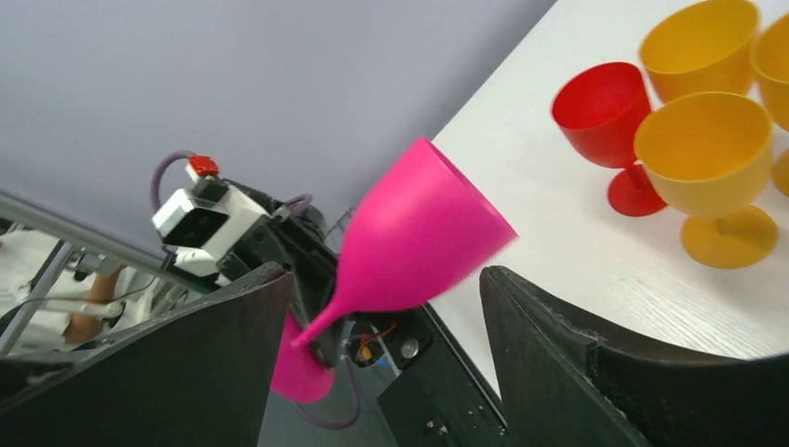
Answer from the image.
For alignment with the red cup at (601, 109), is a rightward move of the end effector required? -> Yes
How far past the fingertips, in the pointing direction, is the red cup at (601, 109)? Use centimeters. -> About 27.3 cm
